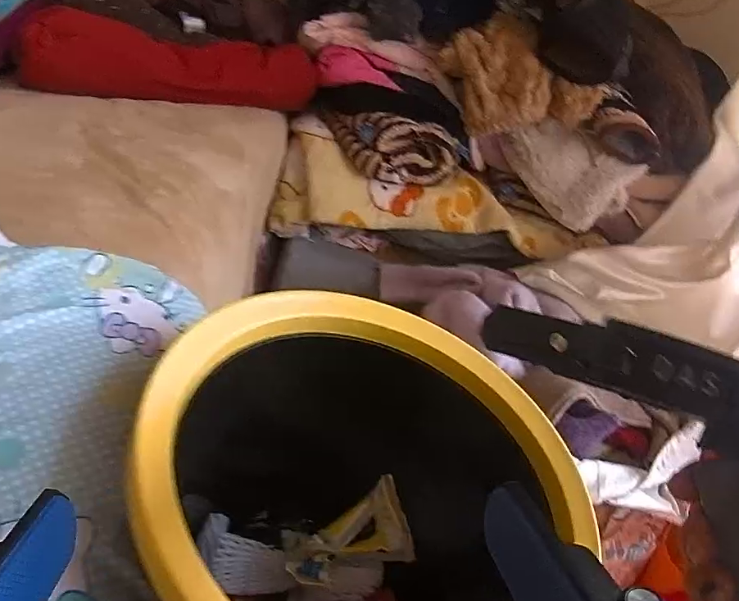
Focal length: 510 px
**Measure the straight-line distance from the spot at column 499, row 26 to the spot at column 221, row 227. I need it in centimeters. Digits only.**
59.3

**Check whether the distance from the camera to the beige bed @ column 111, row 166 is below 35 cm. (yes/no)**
no

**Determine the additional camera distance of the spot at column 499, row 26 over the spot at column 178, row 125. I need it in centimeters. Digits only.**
12.2

